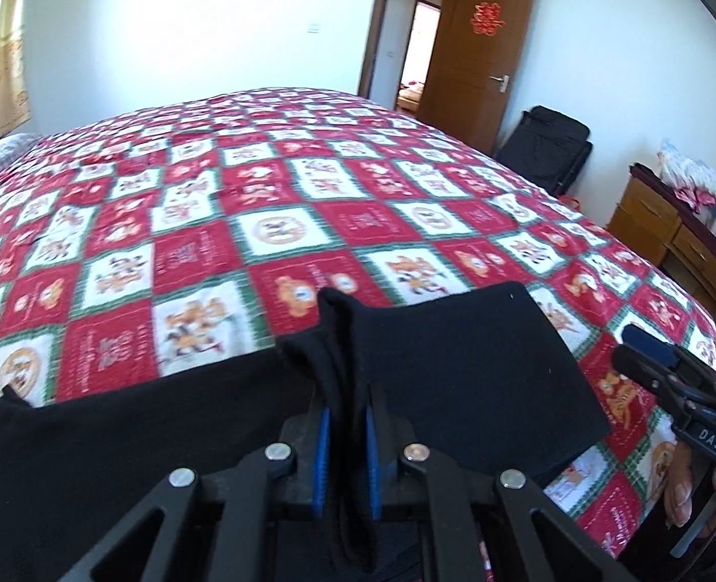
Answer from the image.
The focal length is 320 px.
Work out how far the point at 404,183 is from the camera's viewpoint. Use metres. 0.466 metres
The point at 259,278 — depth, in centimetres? 24.5 centimetres
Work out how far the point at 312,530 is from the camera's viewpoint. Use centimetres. 10.0 centimetres
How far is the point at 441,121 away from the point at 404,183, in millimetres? 2608 millimetres
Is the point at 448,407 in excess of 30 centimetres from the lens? no
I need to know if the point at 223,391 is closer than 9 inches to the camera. yes
